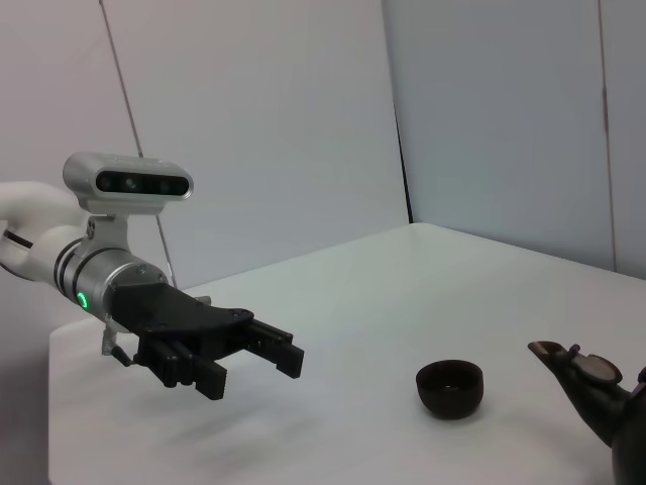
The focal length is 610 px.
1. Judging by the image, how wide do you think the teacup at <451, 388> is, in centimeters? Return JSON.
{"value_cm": 4.8}
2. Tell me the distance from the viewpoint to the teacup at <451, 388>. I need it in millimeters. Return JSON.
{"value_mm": 485}
